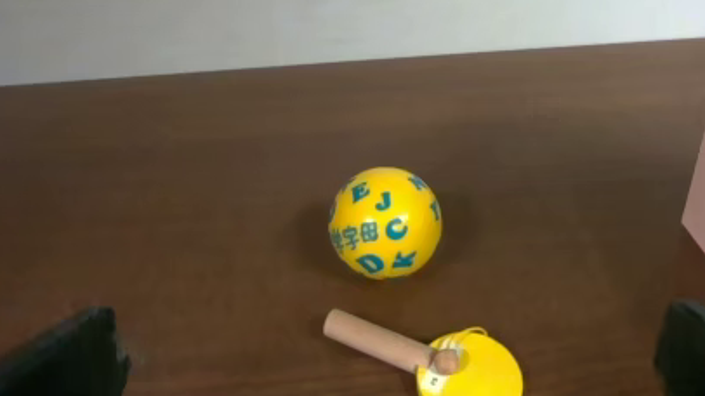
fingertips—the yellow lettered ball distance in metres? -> 0.207 m
